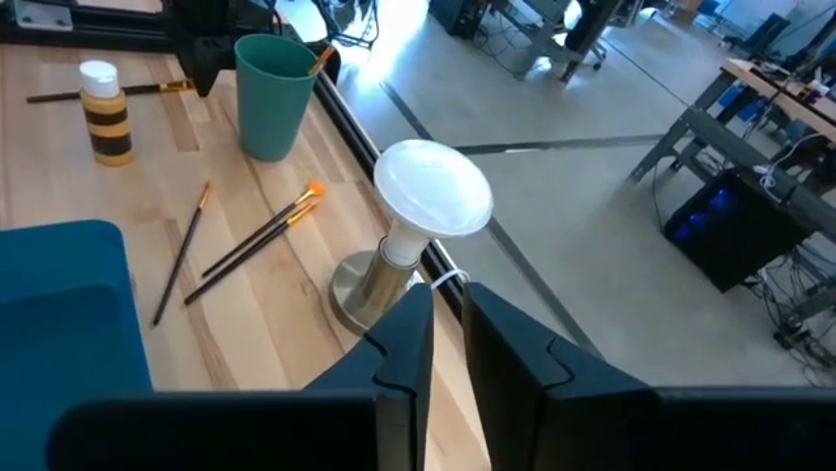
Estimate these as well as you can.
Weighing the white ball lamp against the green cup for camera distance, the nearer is the white ball lamp.
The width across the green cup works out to 7.4 centimetres.
